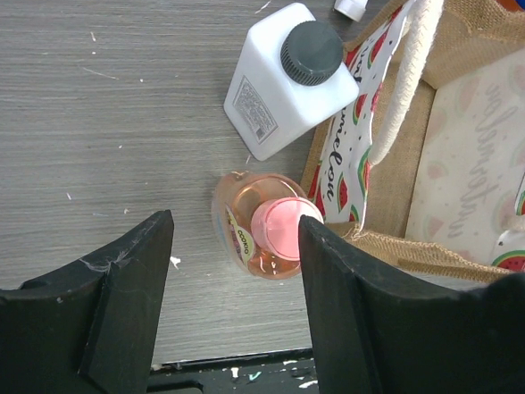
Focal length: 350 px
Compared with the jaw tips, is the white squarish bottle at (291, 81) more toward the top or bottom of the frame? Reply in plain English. The white squarish bottle at (291, 81) is closer to the top edge than the jaw tips.
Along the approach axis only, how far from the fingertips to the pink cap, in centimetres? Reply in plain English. Approx. 0.9 cm.
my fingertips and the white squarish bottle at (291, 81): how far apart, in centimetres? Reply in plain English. The gap is 10.5 cm.
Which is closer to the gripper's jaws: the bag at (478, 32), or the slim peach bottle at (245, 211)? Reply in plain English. Go with the slim peach bottle.
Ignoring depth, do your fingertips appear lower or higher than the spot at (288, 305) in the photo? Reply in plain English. The fingertips are higher in the photo.
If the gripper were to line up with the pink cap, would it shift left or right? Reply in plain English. From what I can see, right.
